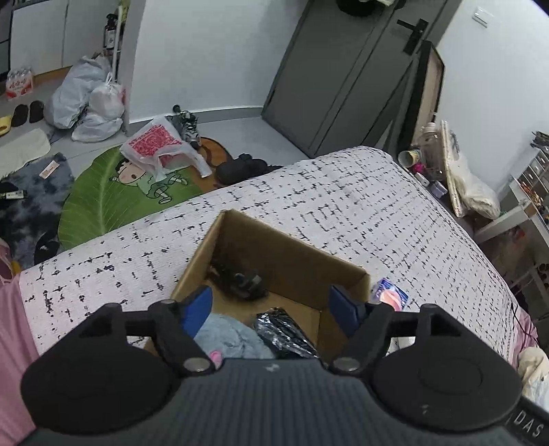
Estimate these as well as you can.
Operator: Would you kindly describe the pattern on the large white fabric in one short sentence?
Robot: It has small dark floral motifs scattered across it, with a decorative patterned border.
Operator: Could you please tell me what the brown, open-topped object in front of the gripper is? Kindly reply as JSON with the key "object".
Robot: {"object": "cardboard box"}
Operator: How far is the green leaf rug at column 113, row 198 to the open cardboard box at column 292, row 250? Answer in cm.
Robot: 84.4
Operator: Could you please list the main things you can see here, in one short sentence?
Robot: I can see an open cardboard box with items inside, a patterned white cloth, a green leaf-shaped mat, plastic bags, some footwear and a black gripper.
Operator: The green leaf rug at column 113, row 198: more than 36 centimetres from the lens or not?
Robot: Yes
